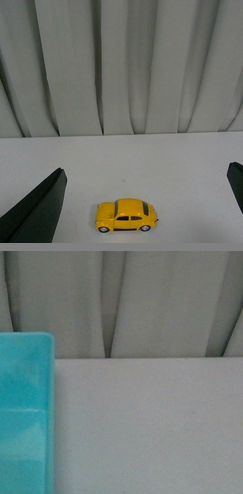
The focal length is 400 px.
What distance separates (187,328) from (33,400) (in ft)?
0.761

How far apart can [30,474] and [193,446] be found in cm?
17.8

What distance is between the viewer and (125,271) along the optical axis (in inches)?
19.04

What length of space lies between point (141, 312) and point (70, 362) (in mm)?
119

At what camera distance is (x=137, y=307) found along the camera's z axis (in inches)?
20.50

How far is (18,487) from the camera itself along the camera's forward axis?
1.257ft

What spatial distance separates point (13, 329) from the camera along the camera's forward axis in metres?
0.524

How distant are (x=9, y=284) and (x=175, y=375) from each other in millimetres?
248

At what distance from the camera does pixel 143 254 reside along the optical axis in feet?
1.542

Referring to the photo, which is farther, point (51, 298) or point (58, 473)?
point (51, 298)

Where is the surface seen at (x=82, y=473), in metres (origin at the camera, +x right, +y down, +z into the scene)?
(-0.040, 0.100, 0.410)

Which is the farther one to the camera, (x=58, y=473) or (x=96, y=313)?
(x=96, y=313)

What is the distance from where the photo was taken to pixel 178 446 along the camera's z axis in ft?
1.493

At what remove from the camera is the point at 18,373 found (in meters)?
0.434

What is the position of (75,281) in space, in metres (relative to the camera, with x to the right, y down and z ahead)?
(-0.056, -0.111, 0.481)

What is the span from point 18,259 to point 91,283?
93 millimetres

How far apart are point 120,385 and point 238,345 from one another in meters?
0.185

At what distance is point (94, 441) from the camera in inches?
17.56

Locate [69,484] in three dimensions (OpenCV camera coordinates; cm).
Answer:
(-5.1, 10.8, 39.9)

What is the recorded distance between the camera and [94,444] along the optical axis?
44.4 cm
